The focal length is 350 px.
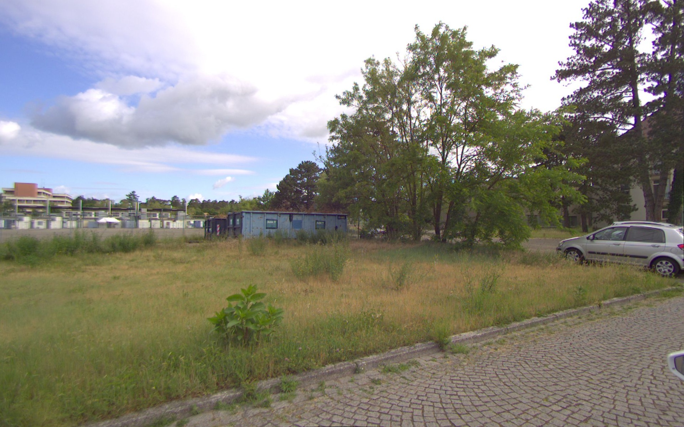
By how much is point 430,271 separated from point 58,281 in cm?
921

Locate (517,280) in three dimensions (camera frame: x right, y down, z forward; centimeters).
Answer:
(422, 153, 858)

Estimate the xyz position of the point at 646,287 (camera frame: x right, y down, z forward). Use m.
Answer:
(7.01, 1.60, 8.14)

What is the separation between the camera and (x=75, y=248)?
11.3 metres

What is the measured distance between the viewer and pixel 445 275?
914 cm

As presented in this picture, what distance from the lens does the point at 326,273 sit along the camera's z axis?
29.8 feet

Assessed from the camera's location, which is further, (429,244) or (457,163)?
(457,163)

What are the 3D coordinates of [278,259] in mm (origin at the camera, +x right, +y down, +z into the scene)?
(-2045, 1301, 10894)

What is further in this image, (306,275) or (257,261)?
(257,261)

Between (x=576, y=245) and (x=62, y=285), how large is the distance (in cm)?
1503

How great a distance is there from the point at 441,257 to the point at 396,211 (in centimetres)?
818

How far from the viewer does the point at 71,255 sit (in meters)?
12.4

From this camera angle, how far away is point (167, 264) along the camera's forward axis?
36.2 ft

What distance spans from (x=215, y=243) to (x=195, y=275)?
253 inches

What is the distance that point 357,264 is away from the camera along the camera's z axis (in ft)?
35.9

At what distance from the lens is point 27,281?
8025 mm

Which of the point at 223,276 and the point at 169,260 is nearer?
the point at 223,276

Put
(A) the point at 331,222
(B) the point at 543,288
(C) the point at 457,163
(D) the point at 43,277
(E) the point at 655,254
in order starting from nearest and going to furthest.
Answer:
(B) the point at 543,288
(D) the point at 43,277
(E) the point at 655,254
(C) the point at 457,163
(A) the point at 331,222

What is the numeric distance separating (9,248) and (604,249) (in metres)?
18.6

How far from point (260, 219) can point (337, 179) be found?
4520 mm

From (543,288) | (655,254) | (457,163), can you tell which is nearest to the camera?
(543,288)

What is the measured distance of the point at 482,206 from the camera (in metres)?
13.9

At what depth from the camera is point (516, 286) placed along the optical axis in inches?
301
